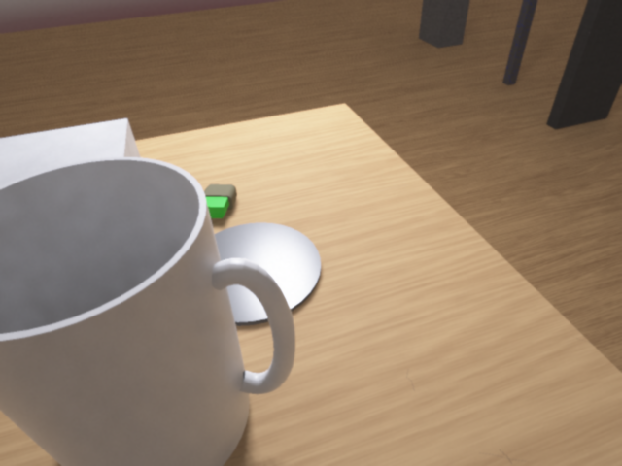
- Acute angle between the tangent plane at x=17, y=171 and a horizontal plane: 0°
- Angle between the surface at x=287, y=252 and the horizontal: 0°
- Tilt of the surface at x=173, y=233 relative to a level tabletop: 90°
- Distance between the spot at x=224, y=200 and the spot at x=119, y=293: 5.8 inches
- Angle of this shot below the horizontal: 40°
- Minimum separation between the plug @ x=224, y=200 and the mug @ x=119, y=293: 4.8 inches
